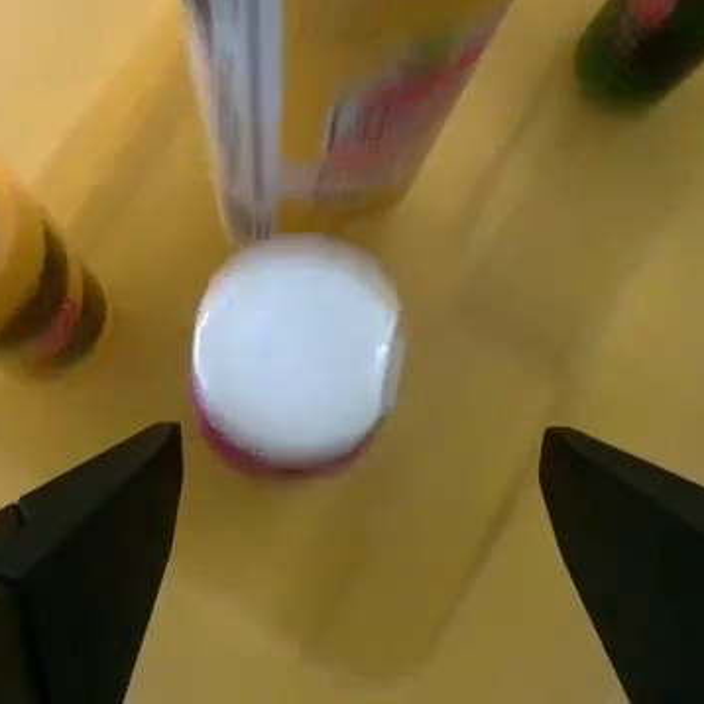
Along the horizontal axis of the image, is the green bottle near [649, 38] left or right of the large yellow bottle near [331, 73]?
Right.
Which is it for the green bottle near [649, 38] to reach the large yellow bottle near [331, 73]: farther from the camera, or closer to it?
Closer.
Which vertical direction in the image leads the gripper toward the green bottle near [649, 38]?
Up.
